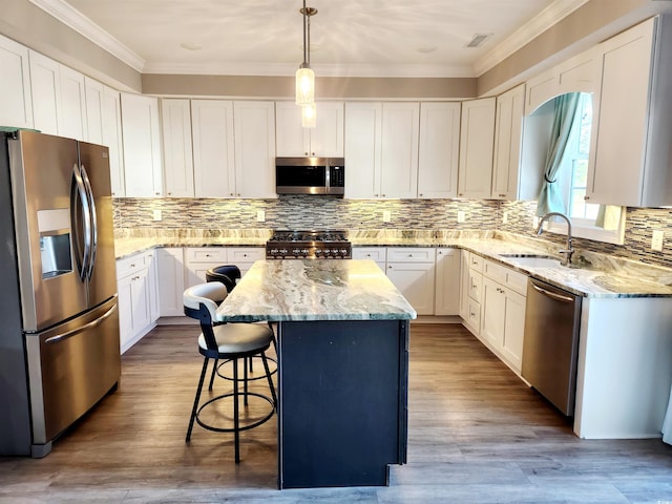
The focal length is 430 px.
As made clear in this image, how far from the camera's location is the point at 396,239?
4965 mm

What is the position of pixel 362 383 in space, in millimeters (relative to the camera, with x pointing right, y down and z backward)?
(129, 636, -2080)

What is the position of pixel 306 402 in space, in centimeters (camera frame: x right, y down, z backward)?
(-14, 72, -207)

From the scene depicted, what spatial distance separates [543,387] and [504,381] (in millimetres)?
447

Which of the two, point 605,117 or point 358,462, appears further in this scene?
point 605,117

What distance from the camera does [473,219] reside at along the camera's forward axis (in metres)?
5.13

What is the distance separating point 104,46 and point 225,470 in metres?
3.45

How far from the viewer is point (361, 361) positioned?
6.77 feet

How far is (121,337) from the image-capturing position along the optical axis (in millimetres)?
3703

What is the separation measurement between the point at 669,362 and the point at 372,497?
189 cm

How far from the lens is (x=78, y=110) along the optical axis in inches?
139

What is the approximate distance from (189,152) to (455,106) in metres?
2.96

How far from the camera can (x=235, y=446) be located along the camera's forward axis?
7.60ft

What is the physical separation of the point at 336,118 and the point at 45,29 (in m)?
2.70

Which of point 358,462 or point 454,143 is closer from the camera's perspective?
point 358,462

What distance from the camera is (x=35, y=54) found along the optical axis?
2943 mm

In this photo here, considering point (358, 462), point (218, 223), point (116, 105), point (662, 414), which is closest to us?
point (358, 462)

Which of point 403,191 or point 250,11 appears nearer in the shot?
point 250,11

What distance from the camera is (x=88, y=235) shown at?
105 inches

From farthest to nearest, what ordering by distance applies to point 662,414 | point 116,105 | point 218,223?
point 218,223 → point 116,105 → point 662,414

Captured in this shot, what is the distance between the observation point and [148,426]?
2689 millimetres

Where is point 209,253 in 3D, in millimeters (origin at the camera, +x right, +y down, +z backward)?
(-1348, 17, -4590)

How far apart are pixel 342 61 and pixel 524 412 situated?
3.56m
